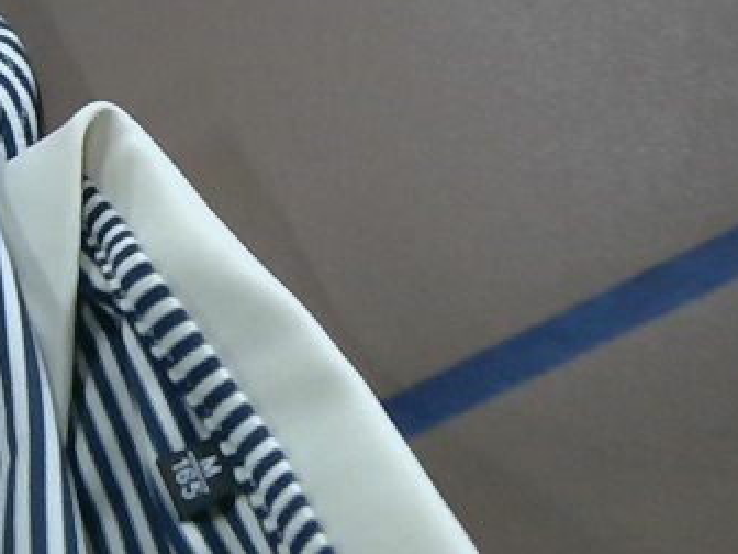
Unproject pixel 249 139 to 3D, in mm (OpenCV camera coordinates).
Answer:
(-30, -34, 250)

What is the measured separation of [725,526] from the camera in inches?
7.29

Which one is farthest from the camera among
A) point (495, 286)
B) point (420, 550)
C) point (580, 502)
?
point (495, 286)

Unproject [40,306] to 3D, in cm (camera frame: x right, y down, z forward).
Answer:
(-7.3, 0.7, 22.6)

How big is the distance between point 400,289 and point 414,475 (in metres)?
0.053

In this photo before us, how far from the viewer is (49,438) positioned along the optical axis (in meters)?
0.210

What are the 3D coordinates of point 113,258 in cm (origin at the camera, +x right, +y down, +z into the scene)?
(-5.6, -0.4, 22.3)

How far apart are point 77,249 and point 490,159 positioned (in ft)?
0.310

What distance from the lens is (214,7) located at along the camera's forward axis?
0.890ft

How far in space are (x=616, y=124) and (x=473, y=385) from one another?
6.6cm

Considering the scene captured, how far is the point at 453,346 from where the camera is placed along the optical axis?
0.213 meters

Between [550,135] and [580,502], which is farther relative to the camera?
[550,135]

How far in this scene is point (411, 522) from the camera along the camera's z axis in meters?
0.176

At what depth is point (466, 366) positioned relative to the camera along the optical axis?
0.690 ft

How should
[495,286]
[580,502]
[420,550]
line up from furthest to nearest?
1. [495,286]
2. [580,502]
3. [420,550]

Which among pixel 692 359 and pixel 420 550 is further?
pixel 692 359

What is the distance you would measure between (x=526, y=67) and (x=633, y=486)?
0.321ft

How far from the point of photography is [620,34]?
0.230m

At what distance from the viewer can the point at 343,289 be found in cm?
22.6

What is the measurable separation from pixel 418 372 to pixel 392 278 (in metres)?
0.023

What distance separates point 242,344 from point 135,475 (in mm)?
36

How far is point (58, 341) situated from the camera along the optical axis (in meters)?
0.221
